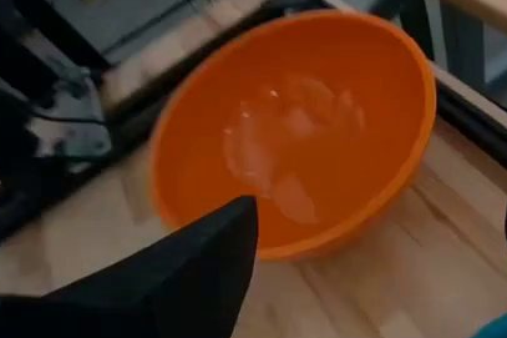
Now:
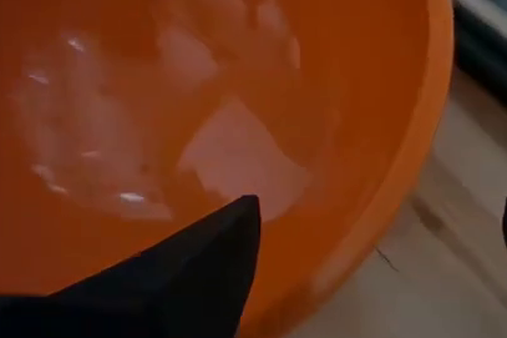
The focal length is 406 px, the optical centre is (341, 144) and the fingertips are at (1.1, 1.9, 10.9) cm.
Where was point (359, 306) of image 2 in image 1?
[395, 262]
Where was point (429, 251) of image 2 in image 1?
[440, 233]
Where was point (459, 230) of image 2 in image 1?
[459, 223]
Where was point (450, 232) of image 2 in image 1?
[453, 225]
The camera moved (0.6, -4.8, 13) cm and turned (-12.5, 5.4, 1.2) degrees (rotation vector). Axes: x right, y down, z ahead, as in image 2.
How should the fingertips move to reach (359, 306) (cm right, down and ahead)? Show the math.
Match in image 1: (395, 262)
Lens distortion: small
With the camera's turn undone = (395, 262) rotated by (12.5, -5.4, -1.2) degrees = (356, 169)
Disparity in y = 169 - 306 = -137 px
Pixels from centre = 169 - 144 = 25 px
Depth = (focal length · move down - pixels from centre · move ahead) / disparity = (406 · (-4.8) - 25 · 13) / (-137) = (-1948.8 - 325) / (-137) = -2273.8 / (-137) = 16.6 cm
Right of the camera = (x - centre x) · depth / focal length = (359 - 341) · 16.6 / 406 = 0.7 cm
Down from the camera = (y - centre y) · depth / focal length = (306 - 144) · 16.6 / 406 = 6.6 cm
From the fingertips = (right, down, depth) - fingertips = (0.7, 6.6, 16.6) - (1.1, 1.9, 10.9) = (-0.4, 4.7, 5.7) cm
Between the fingers? no
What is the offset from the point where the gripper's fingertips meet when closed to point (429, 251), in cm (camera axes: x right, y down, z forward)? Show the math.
Match in image 1: (440, 233)
Lens distortion: small
With the camera's turn undone = (440, 233) rotated by (12.5, -5.4, -1.2) degrees = (399, 141)
Disparity in y = 141 - 251 = -110 px
Pixels from centre = 141 - 144 = -3 px
Depth = (focal length · move down - pixels from centre · move ahead) / disparity = (406 · (-4.8) - (-3) · 13) / (-110) = (-1948.8 - (-39)) / (-110) = -1909.8 / (-110) = 17.4 cm
Right of the camera = (x - centre x) · depth / focal length = (429 - 341) · 17.4 / 406 = 3.8 cm
Down from the camera = (y - centre y) · depth / focal length = (251 - 144) · 17.4 / 406 = 4.6 cm
From the fingertips = (right, down, depth) - fingertips = (3.8, 4.6, 17.4) - (1.1, 1.9, 10.9) = (2.7, 2.7, 6.5) cm
Between the fingers? no
